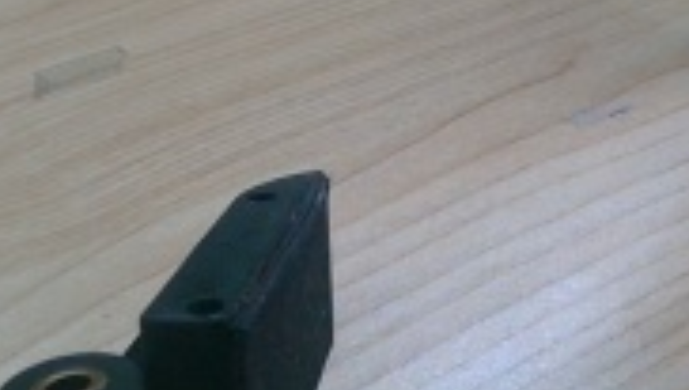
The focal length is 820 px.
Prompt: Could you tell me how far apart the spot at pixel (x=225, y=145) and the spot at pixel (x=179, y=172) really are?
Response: ~0.012 m.

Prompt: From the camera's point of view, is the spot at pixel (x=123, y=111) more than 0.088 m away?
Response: Yes.

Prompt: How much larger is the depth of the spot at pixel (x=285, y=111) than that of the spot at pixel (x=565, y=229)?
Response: ~0.027 m.

